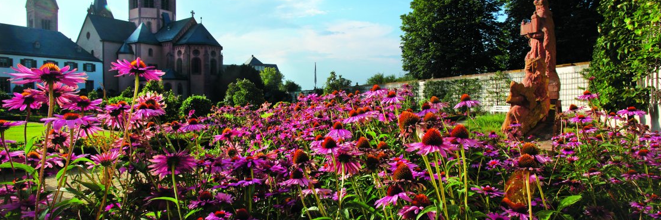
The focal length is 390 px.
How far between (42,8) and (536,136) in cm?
6137

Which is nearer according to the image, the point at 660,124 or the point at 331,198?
the point at 331,198

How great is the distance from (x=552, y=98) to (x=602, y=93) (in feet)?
5.67

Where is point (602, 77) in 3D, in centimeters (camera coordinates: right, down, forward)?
(499, -59, 719)

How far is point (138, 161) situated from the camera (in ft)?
7.45

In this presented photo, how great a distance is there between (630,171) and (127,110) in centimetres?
309

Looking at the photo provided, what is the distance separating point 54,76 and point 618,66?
311 inches

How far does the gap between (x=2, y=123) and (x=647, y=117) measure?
8.98 meters

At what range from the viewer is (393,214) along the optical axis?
6.49 ft

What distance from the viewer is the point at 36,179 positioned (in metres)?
1.91

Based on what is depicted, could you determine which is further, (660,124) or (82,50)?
(82,50)

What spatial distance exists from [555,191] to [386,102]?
1.35 metres

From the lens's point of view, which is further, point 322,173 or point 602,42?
point 602,42

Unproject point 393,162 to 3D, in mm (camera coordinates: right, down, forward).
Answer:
(343, 288, 2130)

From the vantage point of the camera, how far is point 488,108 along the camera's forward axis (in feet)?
49.0

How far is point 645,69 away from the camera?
237 inches

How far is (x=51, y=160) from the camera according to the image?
86.3 inches

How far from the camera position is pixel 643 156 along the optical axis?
2607 mm

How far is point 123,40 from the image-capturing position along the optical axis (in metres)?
41.3

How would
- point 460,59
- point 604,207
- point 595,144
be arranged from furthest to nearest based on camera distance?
point 460,59 > point 595,144 > point 604,207

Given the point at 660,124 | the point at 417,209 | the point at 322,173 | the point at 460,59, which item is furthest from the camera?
the point at 460,59

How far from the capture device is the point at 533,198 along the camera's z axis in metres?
2.19

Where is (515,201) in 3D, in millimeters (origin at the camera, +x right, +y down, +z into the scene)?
(989, 493, 2090)
